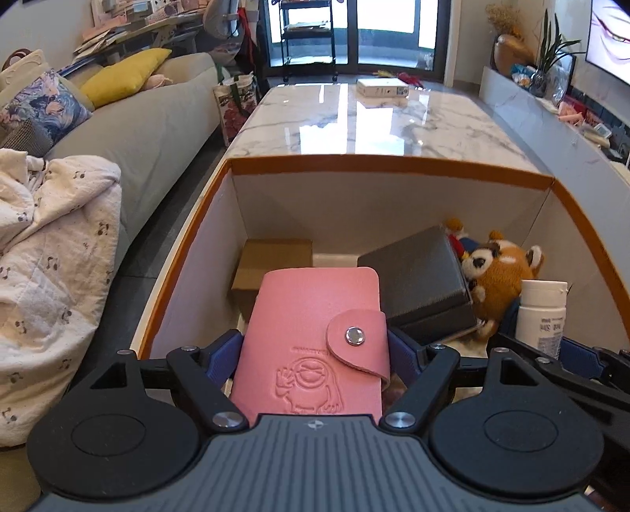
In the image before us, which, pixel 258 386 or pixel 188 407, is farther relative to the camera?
pixel 258 386

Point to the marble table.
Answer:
[393,117]

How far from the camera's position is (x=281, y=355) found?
0.125m

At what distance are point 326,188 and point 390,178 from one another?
59 millimetres

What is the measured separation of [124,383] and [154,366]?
1.3cm

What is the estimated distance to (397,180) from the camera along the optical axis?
0.247 m

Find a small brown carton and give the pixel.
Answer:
(271, 260)

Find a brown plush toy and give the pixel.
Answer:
(501, 271)

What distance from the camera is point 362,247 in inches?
11.88

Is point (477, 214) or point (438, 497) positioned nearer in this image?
point (438, 497)

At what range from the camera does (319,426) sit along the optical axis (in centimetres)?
6.0

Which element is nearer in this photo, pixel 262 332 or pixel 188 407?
pixel 188 407

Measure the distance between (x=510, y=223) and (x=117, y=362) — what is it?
12.81 inches

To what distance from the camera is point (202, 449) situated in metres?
0.050

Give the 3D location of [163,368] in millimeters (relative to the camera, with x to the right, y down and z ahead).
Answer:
(-52, 35, 85)

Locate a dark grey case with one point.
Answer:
(422,279)

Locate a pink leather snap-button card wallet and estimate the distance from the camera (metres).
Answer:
(315, 339), 0.128 metres

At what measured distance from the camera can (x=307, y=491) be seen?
41 millimetres

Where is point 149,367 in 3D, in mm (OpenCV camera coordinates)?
(-58, 35, 84)

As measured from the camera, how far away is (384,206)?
0.267 meters

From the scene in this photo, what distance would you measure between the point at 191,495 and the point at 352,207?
0.855ft

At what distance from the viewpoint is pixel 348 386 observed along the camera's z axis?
0.113 meters
